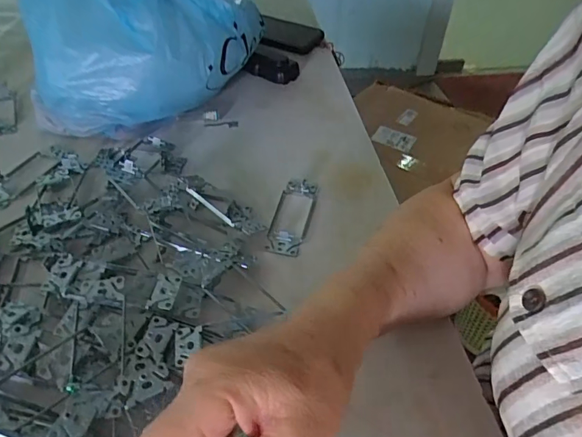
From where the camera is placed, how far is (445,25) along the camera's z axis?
2.088 meters

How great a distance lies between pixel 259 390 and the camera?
21.0cm

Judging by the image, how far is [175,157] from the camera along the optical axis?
535 millimetres

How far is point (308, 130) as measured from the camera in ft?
1.916

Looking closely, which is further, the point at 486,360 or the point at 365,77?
the point at 365,77

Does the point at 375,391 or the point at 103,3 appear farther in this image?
the point at 103,3

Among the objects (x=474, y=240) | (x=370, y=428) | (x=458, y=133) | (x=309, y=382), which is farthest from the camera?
(x=458, y=133)

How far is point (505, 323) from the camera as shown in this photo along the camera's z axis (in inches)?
10.27

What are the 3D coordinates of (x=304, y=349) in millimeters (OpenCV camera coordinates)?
(7, 68, 233)

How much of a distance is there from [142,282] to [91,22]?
307 millimetres

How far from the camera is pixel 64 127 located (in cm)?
53.5

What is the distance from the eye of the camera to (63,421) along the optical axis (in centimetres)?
28.4

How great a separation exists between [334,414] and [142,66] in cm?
41.7

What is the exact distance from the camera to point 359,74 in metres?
2.133

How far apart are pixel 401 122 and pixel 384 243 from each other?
954 millimetres

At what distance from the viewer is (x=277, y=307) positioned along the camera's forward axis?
0.382 meters

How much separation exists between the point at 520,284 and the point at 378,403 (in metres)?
0.145

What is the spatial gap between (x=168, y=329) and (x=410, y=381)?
192 millimetres

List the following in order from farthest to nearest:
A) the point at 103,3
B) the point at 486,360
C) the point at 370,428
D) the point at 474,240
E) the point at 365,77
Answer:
the point at 365,77, the point at 103,3, the point at 486,360, the point at 474,240, the point at 370,428

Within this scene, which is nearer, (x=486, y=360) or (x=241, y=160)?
(x=486, y=360)

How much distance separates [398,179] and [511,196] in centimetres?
88.9

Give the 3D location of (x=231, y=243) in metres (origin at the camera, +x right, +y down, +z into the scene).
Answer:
(-0.056, 0.024, 0.430)

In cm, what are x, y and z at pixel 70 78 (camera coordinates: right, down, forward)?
(-24.8, -15.7, 50.6)
